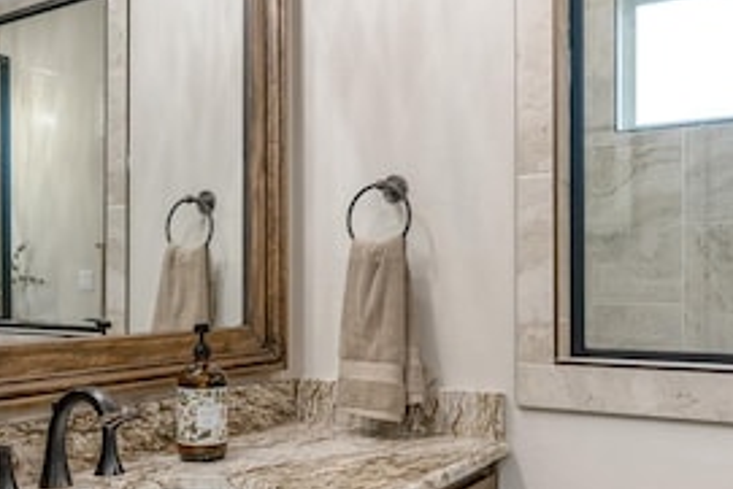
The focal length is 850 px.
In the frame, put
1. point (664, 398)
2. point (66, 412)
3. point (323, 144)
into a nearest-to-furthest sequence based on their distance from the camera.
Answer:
point (66, 412) < point (664, 398) < point (323, 144)

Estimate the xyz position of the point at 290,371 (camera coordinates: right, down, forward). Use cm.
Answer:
(-19, 33, 215)

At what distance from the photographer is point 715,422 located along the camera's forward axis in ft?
5.52

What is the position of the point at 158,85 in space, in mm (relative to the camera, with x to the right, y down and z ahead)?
(-453, -341, 1861)

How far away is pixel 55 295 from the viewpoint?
1566 millimetres

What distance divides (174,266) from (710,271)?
5.52 ft

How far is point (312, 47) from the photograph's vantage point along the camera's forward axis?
2.18 meters

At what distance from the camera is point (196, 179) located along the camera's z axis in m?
1.94

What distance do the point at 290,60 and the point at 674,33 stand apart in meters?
1.34

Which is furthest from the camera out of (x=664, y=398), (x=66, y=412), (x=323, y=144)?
(x=323, y=144)

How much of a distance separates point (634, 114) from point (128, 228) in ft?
5.42

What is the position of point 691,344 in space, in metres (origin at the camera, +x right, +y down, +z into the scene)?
(0.85, 0.27, 2.27)

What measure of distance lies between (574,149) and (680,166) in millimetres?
926

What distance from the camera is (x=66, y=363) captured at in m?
1.54

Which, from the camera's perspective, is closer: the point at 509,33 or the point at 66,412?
the point at 66,412

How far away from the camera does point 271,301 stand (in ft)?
6.80

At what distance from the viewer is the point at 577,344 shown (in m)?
1.88

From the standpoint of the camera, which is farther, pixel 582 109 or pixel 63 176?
pixel 582 109

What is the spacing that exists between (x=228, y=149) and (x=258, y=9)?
1.16ft

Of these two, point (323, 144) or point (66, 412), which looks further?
point (323, 144)

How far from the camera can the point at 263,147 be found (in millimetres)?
2079

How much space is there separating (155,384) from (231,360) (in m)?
0.24

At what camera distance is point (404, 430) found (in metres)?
1.93
